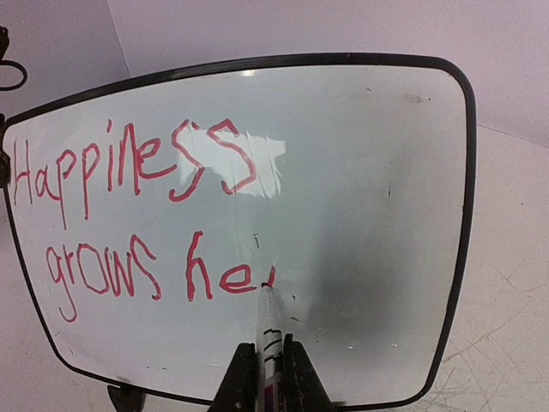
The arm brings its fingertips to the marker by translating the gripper 2 mm left, 6 mm up and 6 mm forward.
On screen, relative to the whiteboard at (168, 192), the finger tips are lower.
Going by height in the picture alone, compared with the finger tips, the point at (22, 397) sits lower.
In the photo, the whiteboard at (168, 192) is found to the left of the gripper.
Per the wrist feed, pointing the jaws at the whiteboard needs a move up.
